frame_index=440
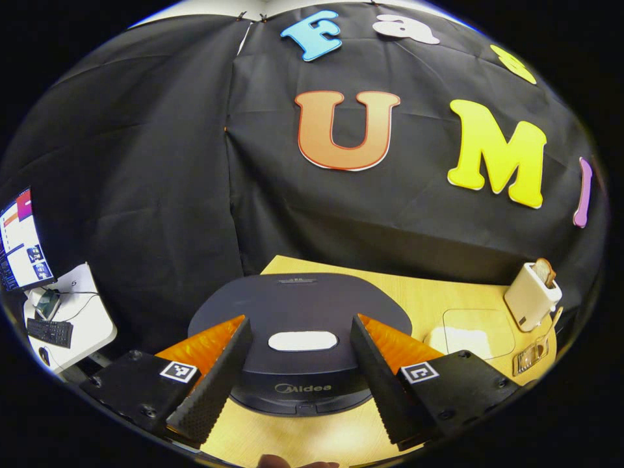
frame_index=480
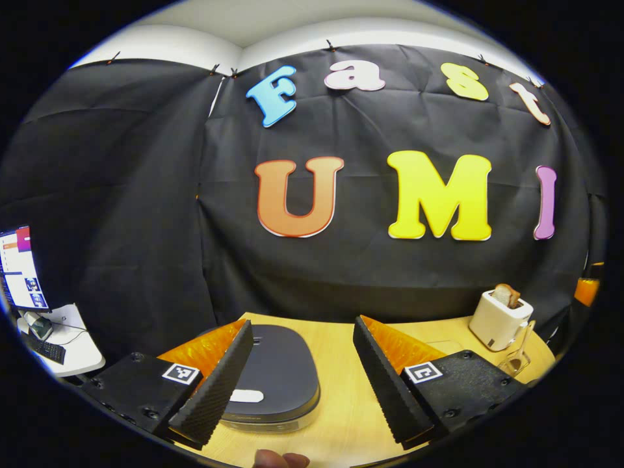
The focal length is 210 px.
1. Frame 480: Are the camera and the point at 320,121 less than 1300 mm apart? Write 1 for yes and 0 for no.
1
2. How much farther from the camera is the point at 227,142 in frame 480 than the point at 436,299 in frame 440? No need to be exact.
262 mm
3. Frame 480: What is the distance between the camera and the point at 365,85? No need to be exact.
522 mm
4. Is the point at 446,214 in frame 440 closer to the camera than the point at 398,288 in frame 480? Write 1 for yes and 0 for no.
1
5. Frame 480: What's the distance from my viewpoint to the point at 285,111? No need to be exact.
663 mm
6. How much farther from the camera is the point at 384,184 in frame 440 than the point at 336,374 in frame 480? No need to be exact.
143 mm
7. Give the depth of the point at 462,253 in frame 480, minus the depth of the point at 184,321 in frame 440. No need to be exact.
-222 mm
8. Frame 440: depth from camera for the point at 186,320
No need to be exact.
724 mm
